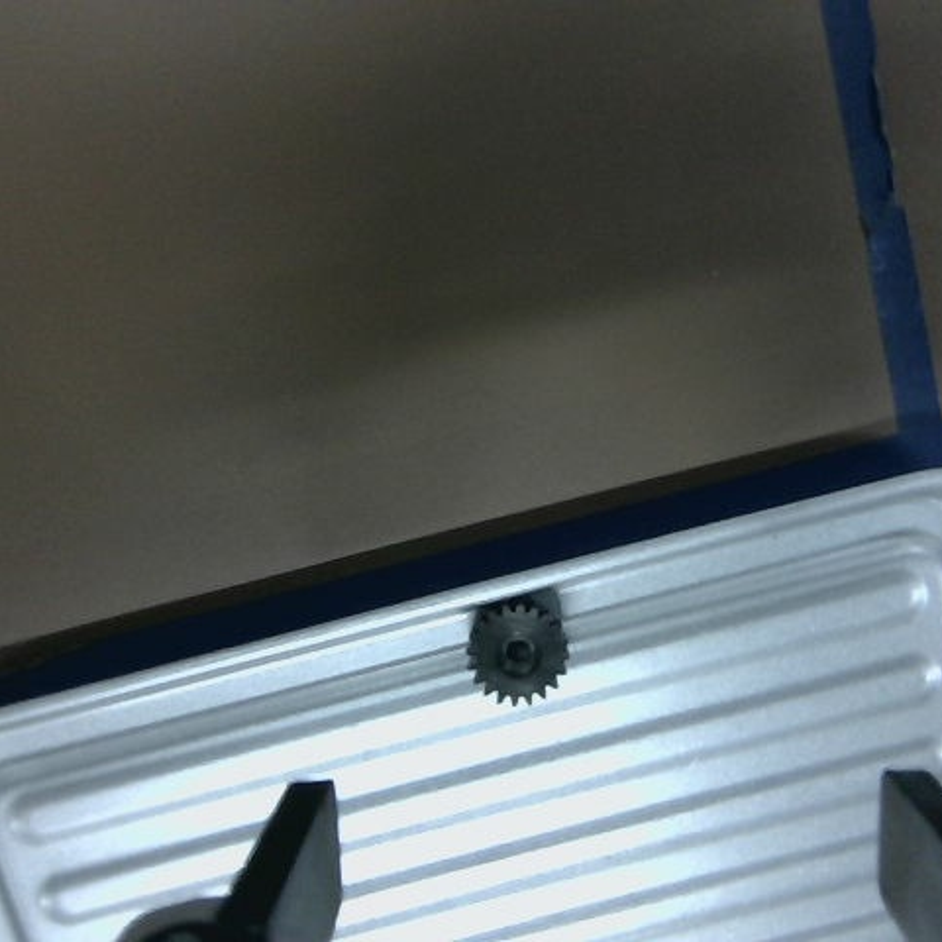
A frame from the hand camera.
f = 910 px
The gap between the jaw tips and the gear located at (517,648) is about 4.0 cm.
